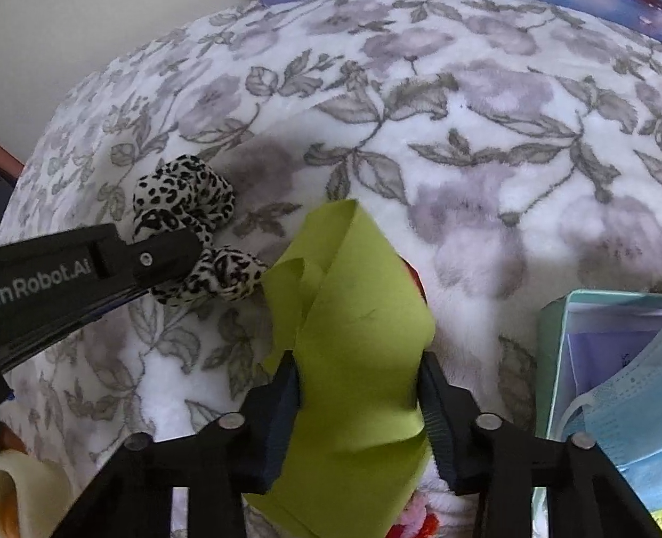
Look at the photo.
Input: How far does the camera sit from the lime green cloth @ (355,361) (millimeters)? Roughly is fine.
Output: 97
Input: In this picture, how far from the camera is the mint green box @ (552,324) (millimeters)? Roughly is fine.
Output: 98
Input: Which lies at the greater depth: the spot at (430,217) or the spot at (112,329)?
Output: spot at (112,329)
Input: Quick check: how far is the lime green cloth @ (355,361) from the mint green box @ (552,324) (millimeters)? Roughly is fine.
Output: 73
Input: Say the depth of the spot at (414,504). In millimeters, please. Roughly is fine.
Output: 104
